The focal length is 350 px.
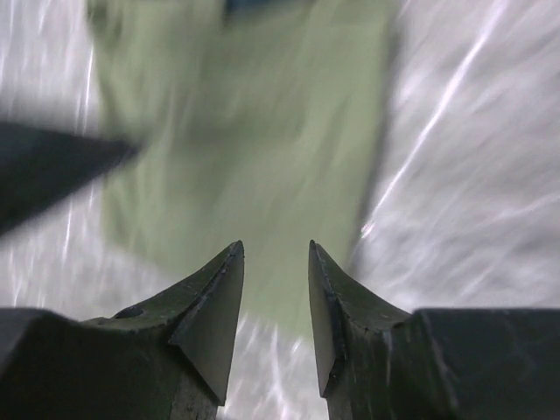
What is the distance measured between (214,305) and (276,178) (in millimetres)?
166

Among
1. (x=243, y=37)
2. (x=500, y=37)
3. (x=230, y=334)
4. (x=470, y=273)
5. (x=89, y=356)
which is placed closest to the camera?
(x=89, y=356)

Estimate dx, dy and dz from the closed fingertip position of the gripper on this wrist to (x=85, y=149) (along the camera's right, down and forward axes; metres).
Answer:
(-0.093, -0.047, 0.016)

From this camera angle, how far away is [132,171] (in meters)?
0.32

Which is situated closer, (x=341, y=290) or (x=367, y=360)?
(x=367, y=360)

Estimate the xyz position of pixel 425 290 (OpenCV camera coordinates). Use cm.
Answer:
(9.0, 5.4, 22.3)

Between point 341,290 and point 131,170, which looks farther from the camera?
point 131,170

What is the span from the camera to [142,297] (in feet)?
1.14

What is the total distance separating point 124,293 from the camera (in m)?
0.36

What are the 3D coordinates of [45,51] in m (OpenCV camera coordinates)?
(-0.237, -0.155, 0.335)

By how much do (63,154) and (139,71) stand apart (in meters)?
0.16

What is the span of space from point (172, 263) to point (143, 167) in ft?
0.30

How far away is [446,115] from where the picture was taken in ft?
0.65

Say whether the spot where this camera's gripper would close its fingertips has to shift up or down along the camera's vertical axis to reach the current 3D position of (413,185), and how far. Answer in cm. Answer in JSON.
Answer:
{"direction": "up", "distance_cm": 3.3}

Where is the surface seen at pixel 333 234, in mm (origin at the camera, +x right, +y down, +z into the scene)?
(33, 19, 243)

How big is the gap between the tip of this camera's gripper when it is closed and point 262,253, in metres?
0.12

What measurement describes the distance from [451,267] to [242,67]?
195 millimetres

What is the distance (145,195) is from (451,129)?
25.6 centimetres

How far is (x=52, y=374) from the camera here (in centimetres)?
3.7

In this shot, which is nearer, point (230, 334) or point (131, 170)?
point (230, 334)

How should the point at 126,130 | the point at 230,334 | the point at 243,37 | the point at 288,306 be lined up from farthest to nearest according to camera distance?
1. the point at 126,130
2. the point at 288,306
3. the point at 243,37
4. the point at 230,334

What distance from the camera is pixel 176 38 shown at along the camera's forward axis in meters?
0.27

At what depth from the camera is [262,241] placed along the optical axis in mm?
270

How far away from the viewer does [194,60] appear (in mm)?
262

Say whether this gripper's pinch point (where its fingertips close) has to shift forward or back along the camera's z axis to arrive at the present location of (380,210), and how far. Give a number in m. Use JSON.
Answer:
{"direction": "forward", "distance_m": 0.076}

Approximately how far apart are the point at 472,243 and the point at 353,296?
0.494 feet

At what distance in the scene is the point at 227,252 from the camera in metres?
0.13
